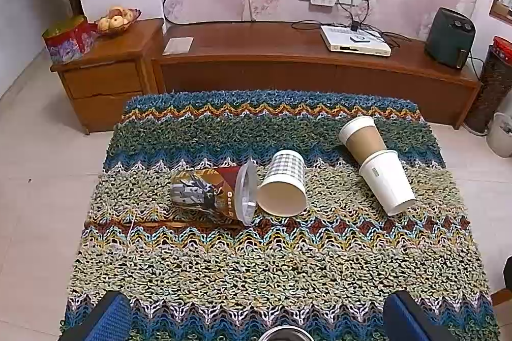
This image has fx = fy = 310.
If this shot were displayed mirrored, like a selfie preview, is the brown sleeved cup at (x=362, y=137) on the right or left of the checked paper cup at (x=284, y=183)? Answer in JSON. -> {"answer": "left"}
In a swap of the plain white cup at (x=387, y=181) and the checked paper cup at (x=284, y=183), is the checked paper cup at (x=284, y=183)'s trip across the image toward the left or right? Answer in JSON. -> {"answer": "right"}
